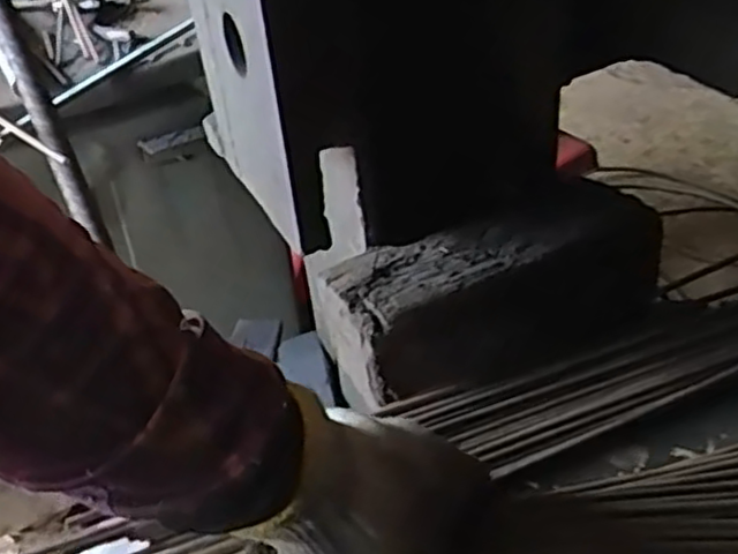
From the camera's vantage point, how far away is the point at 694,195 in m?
1.439

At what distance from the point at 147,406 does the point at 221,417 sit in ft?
0.088

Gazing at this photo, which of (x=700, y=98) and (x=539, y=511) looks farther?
(x=700, y=98)

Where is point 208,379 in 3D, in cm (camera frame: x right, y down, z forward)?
(-5.9, 3.8, 29.5)

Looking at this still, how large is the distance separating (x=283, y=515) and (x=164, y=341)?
0.266 ft

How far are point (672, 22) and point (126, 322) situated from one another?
37.9cm

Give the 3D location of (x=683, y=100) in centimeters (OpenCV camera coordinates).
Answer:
(69.7, -39.0, 177.9)

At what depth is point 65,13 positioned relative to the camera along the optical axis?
2.706 ft

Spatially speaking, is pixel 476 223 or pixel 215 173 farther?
pixel 215 173

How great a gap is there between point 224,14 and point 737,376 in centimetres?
39.5

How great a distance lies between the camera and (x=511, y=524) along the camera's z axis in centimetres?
38.7

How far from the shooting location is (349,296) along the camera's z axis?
1.679 feet

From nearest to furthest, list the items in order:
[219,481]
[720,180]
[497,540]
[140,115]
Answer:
[219,481] < [497,540] < [140,115] < [720,180]

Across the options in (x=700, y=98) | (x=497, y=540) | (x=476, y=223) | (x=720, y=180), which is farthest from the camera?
(x=700, y=98)

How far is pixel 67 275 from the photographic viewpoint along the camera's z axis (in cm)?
27.1

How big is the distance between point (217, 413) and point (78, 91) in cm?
50.0

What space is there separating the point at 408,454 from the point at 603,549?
0.117 metres

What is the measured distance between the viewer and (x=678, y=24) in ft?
1.591

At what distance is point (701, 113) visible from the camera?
1.747 meters

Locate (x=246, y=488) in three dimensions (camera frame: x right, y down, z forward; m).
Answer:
(-0.046, 0.079, 0.299)

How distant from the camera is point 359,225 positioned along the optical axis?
0.552 m

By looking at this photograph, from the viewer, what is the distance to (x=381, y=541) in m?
0.325

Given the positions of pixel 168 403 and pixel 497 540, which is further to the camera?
pixel 497 540
